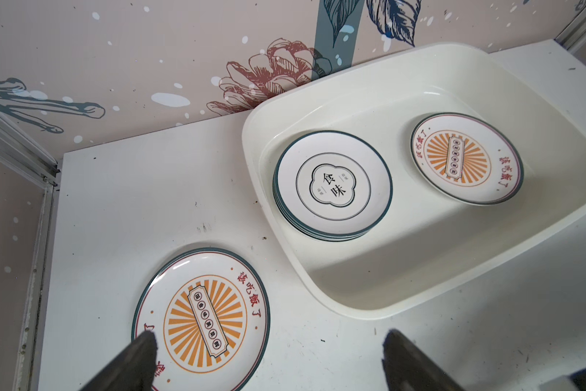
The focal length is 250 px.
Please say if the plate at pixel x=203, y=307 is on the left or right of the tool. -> Left
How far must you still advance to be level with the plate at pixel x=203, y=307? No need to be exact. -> 18cm
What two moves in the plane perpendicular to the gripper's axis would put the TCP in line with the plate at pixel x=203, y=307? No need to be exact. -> Left: 9cm and down: 19cm
